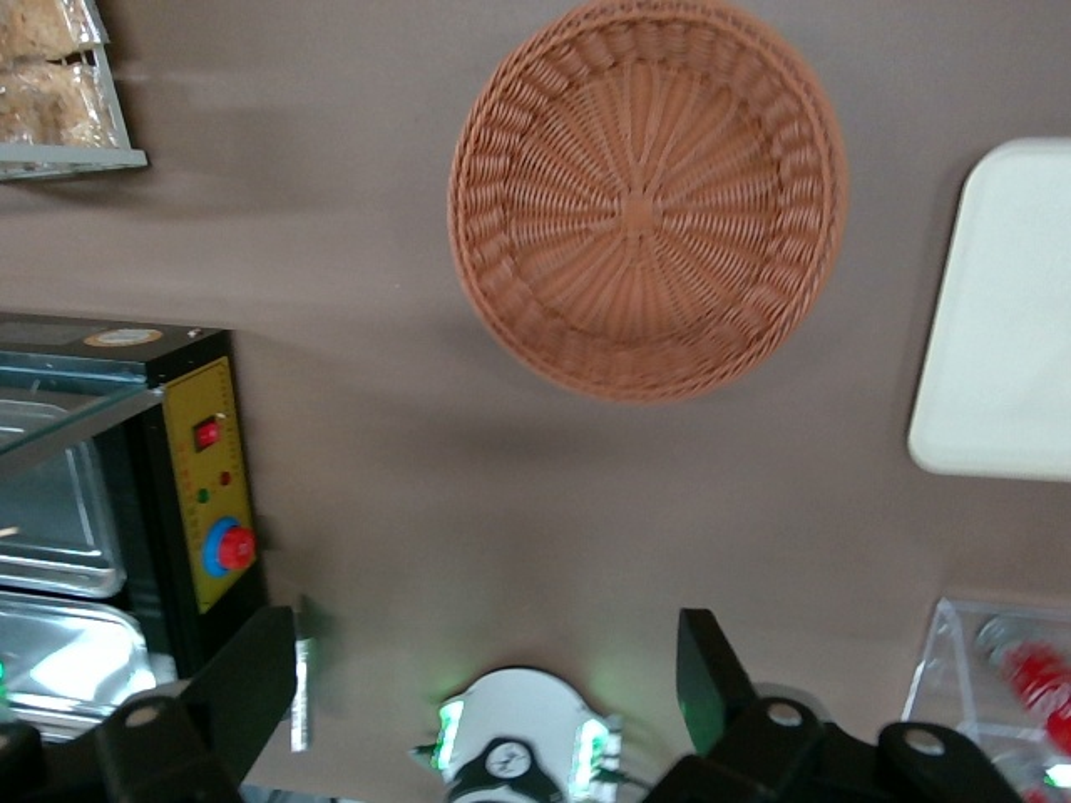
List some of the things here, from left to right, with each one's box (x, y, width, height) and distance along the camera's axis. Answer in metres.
- packaged bread: [0, 62, 117, 85]; 0.527 m
- clear plastic container: [0, 398, 126, 201]; 0.589 m
- clear plastic container: [0, 592, 157, 147]; 0.647 m
- black toaster oven: [0, 313, 266, 426]; 0.568 m
- round wicker basket: [448, 0, 399, 402]; 0.520 m
- clear plastic container: [904, 599, 167, 202]; 0.643 m
- white plastic tray: [909, 139, 162, 341]; 0.543 m
- red bottle: [976, 617, 95, 137]; 0.560 m

